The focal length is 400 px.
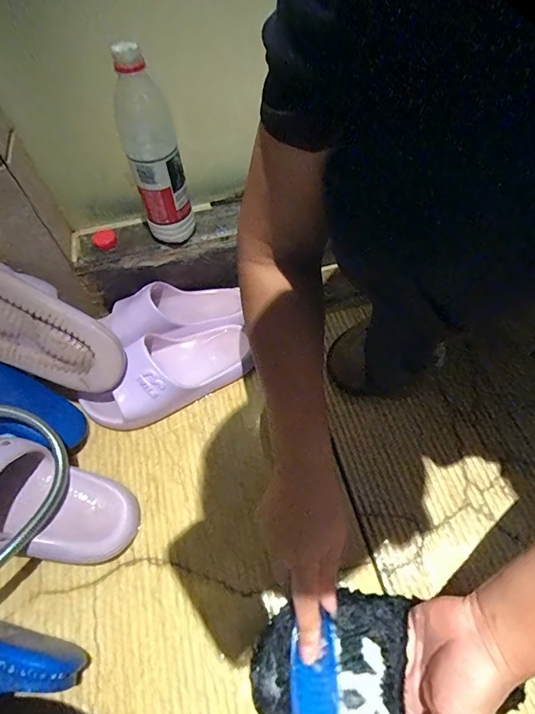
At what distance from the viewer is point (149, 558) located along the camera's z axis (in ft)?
1.496

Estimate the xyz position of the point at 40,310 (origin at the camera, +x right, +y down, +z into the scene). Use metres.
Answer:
(-0.263, -0.054, 0.467)

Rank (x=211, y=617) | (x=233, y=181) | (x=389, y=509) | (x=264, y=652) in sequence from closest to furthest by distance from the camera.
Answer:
(x=264, y=652), (x=211, y=617), (x=389, y=509), (x=233, y=181)

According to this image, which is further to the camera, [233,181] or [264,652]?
[233,181]

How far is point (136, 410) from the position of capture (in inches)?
20.00

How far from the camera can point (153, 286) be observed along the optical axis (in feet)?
1.968

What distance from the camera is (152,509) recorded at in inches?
19.06

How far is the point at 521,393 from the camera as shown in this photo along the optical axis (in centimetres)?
50.7

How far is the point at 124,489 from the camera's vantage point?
47.8 cm

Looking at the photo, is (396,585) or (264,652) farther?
(396,585)

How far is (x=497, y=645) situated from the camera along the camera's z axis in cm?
28.9

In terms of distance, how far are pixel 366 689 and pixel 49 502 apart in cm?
34.9

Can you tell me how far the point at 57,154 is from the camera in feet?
1.707

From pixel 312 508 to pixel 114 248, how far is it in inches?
17.05

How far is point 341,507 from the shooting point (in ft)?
1.556

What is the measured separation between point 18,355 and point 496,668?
55.4 cm

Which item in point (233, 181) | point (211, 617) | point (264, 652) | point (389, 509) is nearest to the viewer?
point (264, 652)

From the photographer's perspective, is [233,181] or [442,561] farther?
[233,181]

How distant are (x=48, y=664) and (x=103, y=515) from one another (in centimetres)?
13.2

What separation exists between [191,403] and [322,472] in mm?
195

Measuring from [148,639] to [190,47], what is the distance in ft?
2.075

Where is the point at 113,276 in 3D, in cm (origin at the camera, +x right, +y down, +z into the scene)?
(-21.9, -11.5, 57.4)

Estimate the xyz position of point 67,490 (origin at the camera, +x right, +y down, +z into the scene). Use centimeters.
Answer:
(-22.0, 14.7, 44.5)
